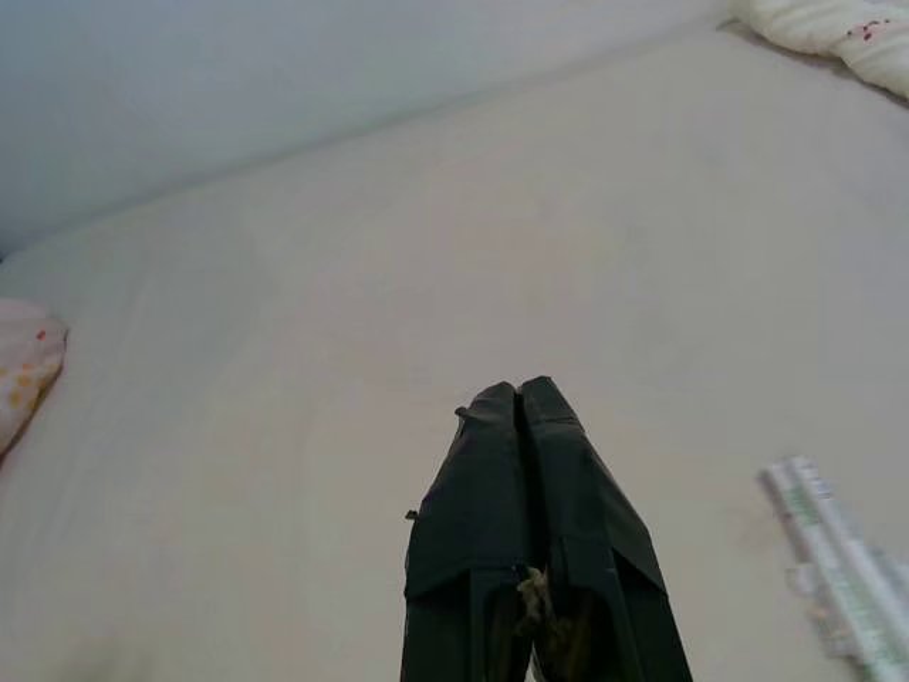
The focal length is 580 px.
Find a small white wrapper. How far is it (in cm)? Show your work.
Pixel: (834, 567)
Opposite edges: (801, 594), (881, 550)
Size in pixels = sqrt((881 - 801)^2 + (594 - 550)^2) = 91 px
Actual size: about 5.0 cm
Depth = focal length * actual size / size in pixels = 580 * 5.0 / 91 = 31.9 cm
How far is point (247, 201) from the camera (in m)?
0.839
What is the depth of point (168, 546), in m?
0.452
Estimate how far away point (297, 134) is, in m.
0.887
